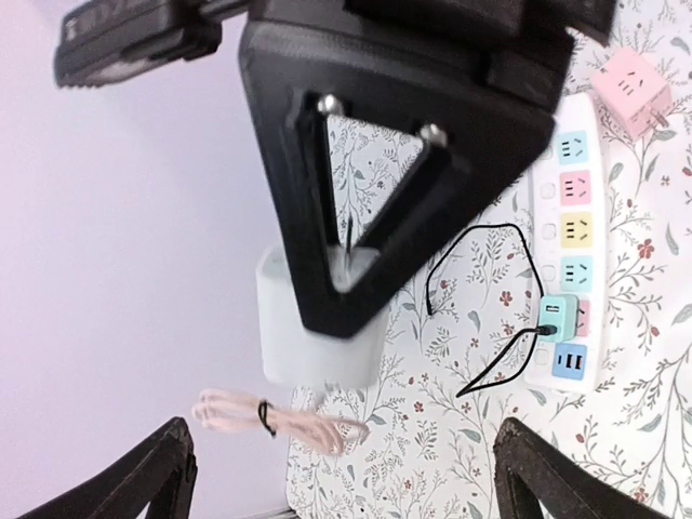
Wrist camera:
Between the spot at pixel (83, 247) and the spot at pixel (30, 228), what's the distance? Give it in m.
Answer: approximately 0.096 m
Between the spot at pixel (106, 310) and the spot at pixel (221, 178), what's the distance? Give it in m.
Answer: approximately 0.299 m
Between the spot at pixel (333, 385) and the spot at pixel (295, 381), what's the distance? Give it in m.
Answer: approximately 0.013 m
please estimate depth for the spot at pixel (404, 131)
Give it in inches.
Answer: approximately 2.8 in
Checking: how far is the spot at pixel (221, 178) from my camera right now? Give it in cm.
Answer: approximately 61.4 cm
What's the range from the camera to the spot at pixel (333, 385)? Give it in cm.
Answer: approximately 11.7 cm
